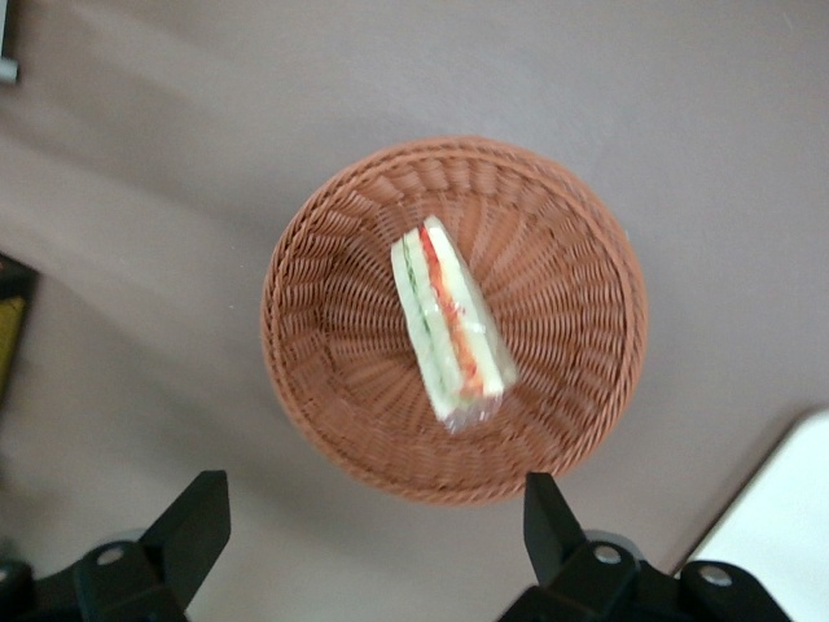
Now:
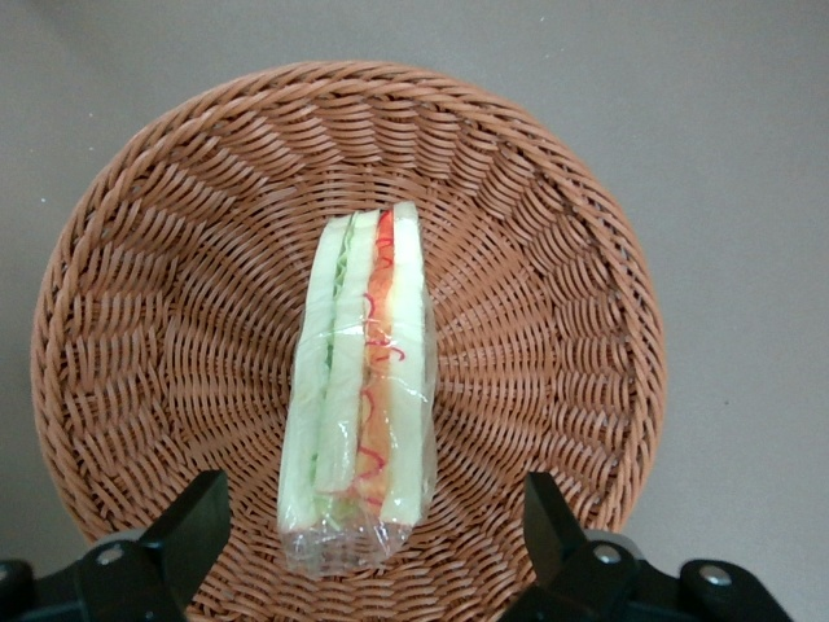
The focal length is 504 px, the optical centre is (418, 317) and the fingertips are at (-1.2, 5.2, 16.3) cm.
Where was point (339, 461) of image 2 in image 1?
[453, 377]
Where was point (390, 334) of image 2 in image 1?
[453, 301]
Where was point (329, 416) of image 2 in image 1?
[440, 357]
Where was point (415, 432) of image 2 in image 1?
[485, 349]
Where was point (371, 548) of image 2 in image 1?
[484, 410]
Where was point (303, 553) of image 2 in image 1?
[456, 426]
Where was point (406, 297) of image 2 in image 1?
[452, 277]
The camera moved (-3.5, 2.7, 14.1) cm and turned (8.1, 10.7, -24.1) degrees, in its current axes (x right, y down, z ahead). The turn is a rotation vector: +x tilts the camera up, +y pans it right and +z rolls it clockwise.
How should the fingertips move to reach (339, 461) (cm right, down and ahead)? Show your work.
Same point in image 1: (453, 377)
Lens distortion: small
Corrected for the turn = (453, 377) rotated by (-8.1, -10.7, 24.1) degrees = (317, 439)
Disparity in x = 317 − 339 = -22 px
Pixels from centre = 317 − 418 = -101 px
Depth = (focal length × move right − pixels from centre × move ahead) ÷ disparity = (504 × (-3.5) − (-101) × 14.1) ÷ (-22) = (-1764 − (-1424.1)) ÷ (-22) = -339.9 ÷ (-22) = 15.4 cm
Right of the camera = (x − centre x) × depth ÷ focal length = (339 − 418) × 15.4 ÷ 504 = -2.4 cm
Down from the camera = (y − centre y) × depth ÷ focal length = (461 − 317) × 15.4 ÷ 504 = 4.4 cm
Offset = (right, down, depth) − fingertips = (-2.4, 4.4, 15.4) − (-1.2, 5.2, 16.3) = (-1.2, -0.8, -0.9) cm
Between the fingers? yes
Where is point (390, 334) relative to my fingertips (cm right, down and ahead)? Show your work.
Same point in image 1: (453, 301)
Lens distortion: small
Corrected for the turn = (453, 301) rotated by (-8.1, -10.7, 24.1) degrees = (350, 367)
Disparity in x = 350 − 390 = -40 px
Pixels from centre = 350 − 418 = -68 px
Depth = (focal length × move right − pixels from centre × move ahead) ÷ disparity = (504 × (-3.5) − (-68) × 14.1) ÷ (-40) = (-1764 − (-958.8)) ÷ (-40) = -805.2 ÷ (-40) = 20.1 cm
Right of the camera = (x − centre x) × depth ÷ focal length = (390 − 418) × 20.1 ÷ 504 = -1.1 cm
Down from the camera = (y − centre y) × depth ÷ focal length = (334 − 317) × 20.1 ÷ 504 = 0.7 cm
Offset = (right, down, depth) − fingertips = (-1.1, 0.7, 20.1) − (-1.2, 5.2, 16.3) = (0.1, -4.5, 3.8) cm
Between the fingers? no
